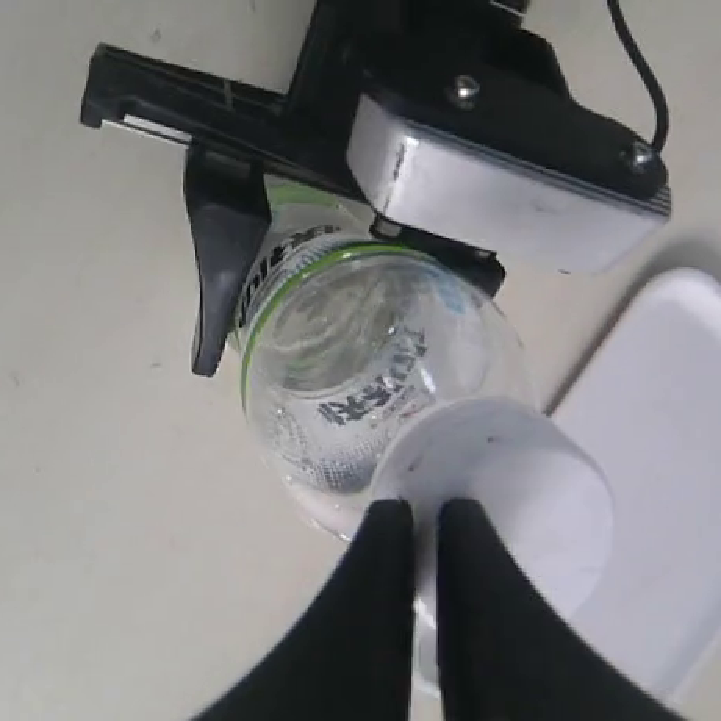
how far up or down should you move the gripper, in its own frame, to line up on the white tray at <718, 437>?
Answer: Down by 116 millimeters.
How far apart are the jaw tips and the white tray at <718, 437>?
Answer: 329 millimeters.
